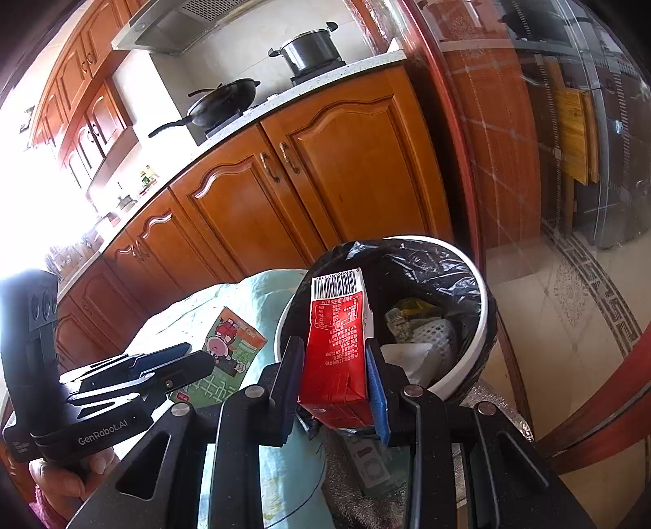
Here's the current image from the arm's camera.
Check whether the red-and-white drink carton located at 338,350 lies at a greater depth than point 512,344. No
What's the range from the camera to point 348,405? Point 348,405 sits about 9.5 cm away.
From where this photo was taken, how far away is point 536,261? Maybe 30.9 cm.
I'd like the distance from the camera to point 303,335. 26.4 cm, roughly.
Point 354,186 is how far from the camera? I'd say 73.2 cm.
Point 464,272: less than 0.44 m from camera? Yes
